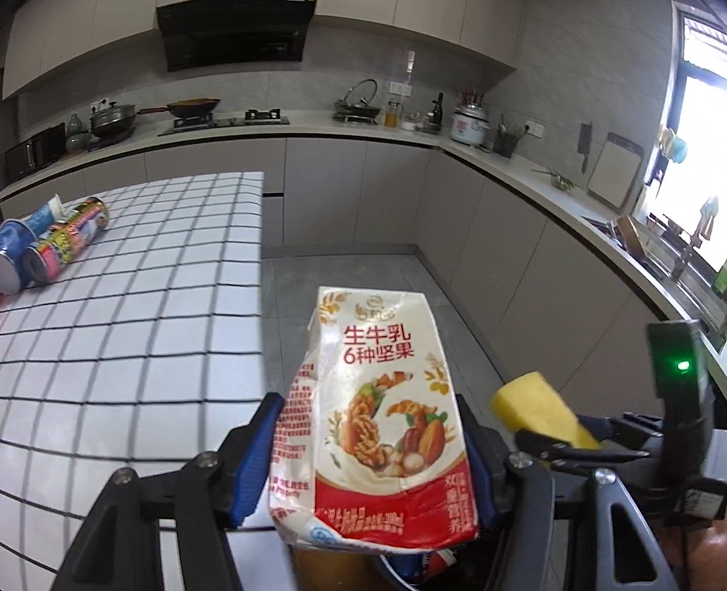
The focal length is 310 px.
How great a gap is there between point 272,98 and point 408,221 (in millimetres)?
1199

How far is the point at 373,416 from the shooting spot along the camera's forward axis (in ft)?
0.305

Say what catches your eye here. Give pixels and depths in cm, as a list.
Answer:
- milk carton (376,420): 9.2 cm
- yellow sponge (533,405): 18.7 cm
- white table (118,339): 17.2 cm

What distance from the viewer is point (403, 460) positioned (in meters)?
0.082

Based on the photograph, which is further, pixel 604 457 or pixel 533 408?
pixel 533 408

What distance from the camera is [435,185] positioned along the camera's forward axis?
164.2 centimetres

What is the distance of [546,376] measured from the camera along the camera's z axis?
100.0 centimetres

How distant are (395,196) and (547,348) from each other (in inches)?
46.03

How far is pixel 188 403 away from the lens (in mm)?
149

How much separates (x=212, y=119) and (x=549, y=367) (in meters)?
2.099

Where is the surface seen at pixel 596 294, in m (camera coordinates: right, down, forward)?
(0.742, -0.018, 0.779)

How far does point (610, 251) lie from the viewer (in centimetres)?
70.4

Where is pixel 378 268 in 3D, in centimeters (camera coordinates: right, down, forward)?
(8.8, -16.3, 183.5)

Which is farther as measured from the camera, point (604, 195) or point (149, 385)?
point (604, 195)

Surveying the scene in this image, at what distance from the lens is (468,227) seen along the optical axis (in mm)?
1419

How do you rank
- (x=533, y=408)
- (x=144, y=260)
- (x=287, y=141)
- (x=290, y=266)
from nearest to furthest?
(x=533, y=408)
(x=144, y=260)
(x=287, y=141)
(x=290, y=266)

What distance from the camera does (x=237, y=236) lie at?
0.307 metres

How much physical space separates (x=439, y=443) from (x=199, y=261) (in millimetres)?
262
